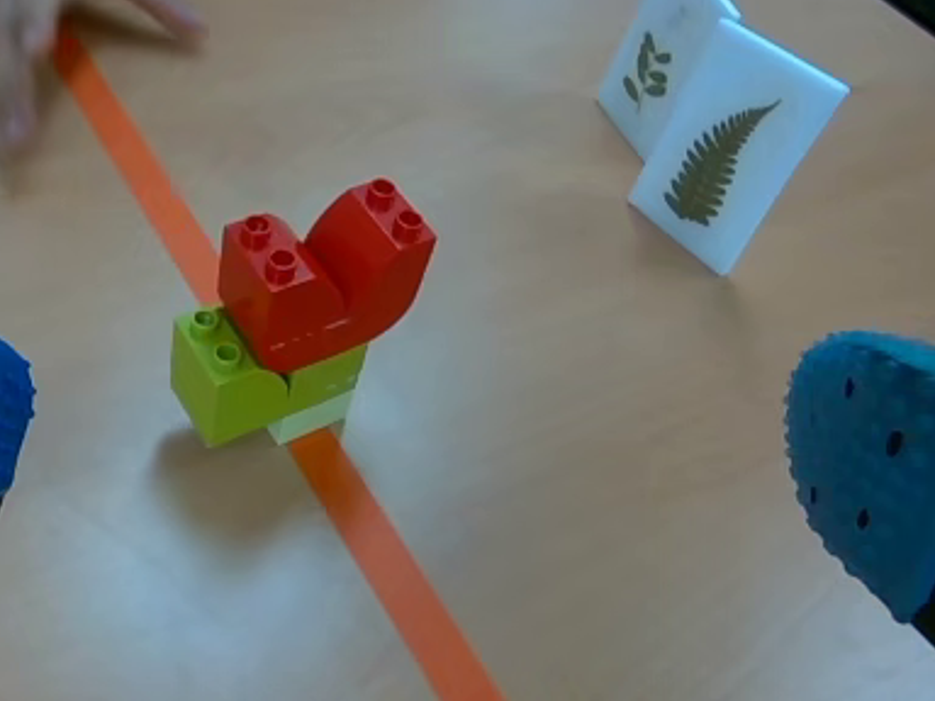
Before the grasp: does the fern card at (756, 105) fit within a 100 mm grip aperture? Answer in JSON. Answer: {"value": true}
